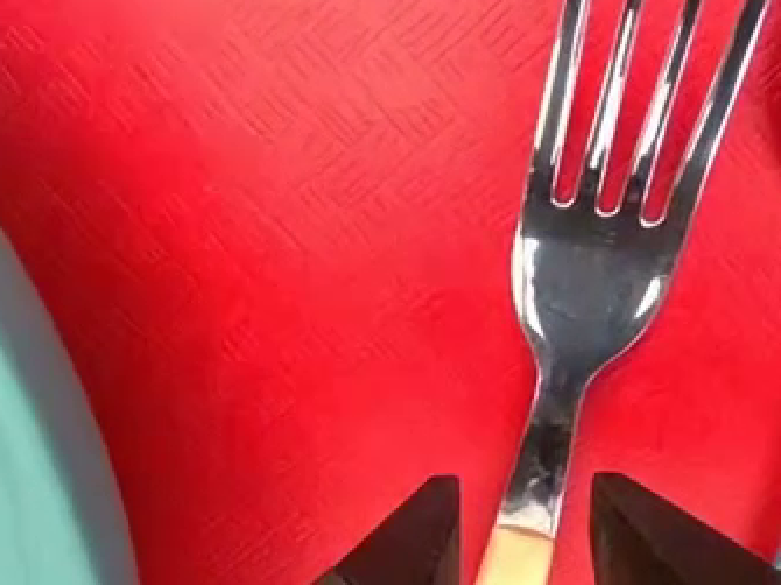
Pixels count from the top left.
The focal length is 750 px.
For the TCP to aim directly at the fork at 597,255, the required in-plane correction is 1.0 cm right and 3.5 cm up.
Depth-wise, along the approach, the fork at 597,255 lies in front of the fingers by 0.5 cm.
